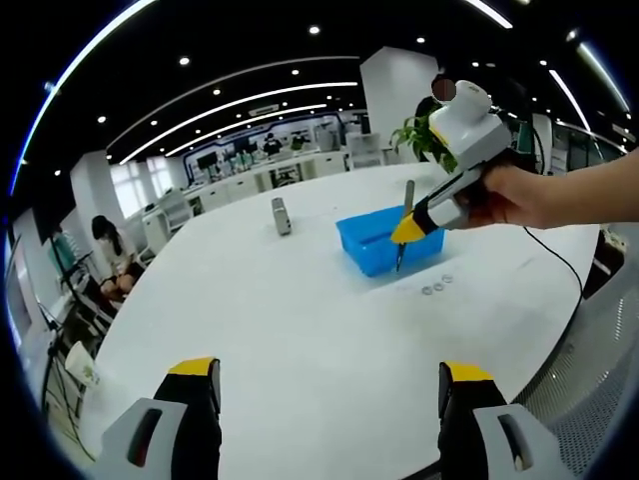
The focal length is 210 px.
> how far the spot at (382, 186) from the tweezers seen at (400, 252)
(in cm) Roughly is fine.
55
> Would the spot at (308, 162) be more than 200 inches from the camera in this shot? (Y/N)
N
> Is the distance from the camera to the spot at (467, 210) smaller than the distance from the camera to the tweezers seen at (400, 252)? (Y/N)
Y
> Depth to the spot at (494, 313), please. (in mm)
203
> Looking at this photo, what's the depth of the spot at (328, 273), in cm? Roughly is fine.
34
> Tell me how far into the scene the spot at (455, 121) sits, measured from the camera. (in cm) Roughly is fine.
13
